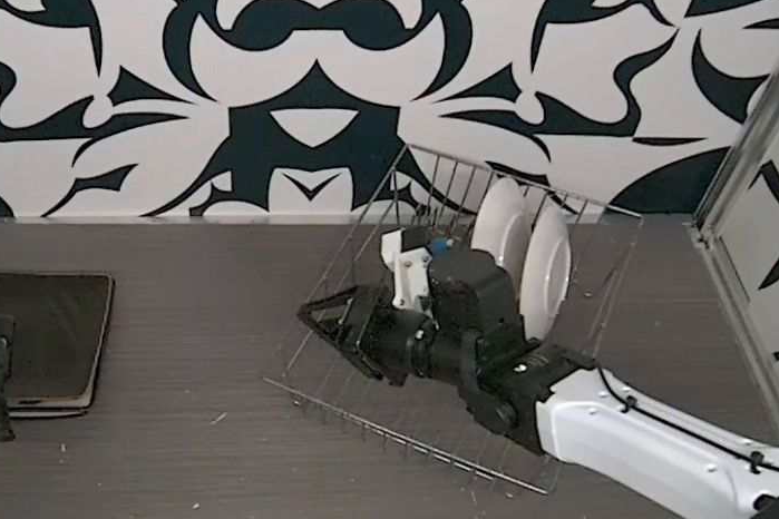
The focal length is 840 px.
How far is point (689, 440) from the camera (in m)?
0.547
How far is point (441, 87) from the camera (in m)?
1.132
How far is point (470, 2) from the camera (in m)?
1.032
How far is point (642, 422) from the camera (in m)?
0.573
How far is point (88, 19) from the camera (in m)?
1.045
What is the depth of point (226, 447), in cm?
101.2
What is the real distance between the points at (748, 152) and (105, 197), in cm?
91.6
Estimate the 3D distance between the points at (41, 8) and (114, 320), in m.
0.401
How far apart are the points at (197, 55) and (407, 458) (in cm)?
57.3
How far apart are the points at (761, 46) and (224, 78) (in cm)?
68.5
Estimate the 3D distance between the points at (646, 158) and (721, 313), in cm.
24.2
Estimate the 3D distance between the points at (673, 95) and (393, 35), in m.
0.394
